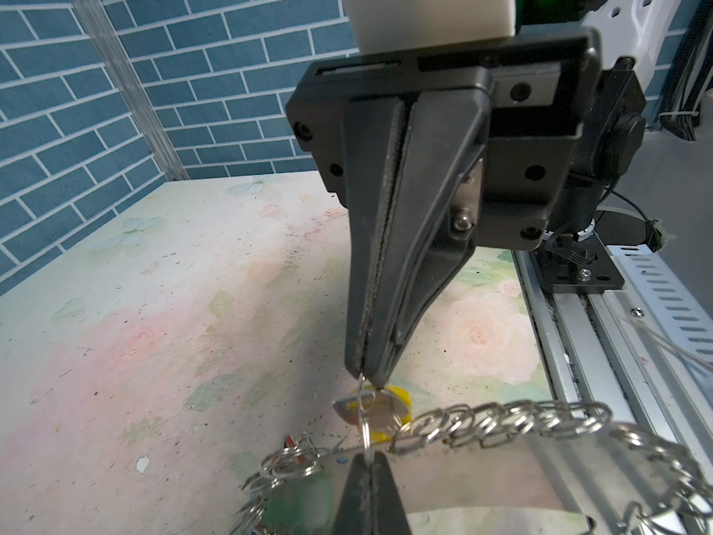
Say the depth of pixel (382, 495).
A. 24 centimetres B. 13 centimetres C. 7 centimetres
C
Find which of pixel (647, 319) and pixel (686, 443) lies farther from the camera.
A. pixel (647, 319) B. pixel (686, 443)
A
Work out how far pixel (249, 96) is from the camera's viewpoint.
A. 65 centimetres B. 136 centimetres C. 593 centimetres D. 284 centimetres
A
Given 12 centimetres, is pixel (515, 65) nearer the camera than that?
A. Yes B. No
A
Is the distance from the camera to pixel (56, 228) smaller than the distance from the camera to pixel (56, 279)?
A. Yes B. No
B
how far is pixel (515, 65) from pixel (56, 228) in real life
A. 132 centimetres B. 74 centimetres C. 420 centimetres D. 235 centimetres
B
